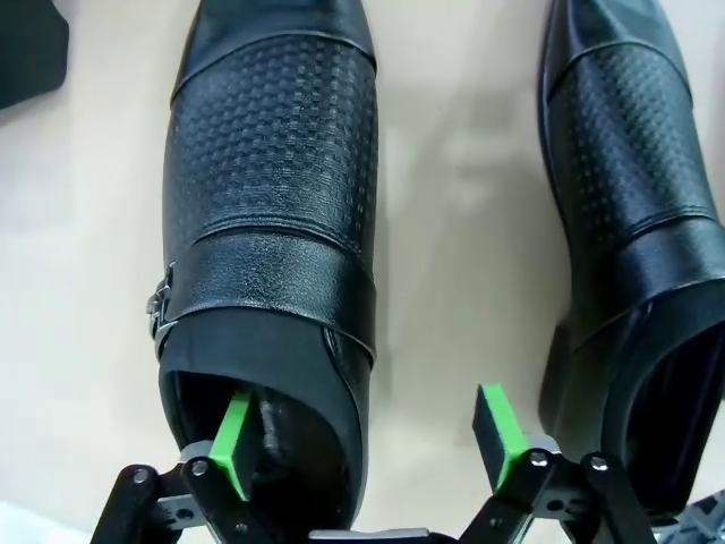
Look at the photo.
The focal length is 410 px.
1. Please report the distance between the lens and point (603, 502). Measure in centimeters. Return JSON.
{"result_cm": 7.6}
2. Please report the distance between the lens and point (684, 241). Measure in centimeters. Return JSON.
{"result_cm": 10.6}
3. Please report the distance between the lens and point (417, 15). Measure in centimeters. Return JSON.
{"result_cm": 15.8}
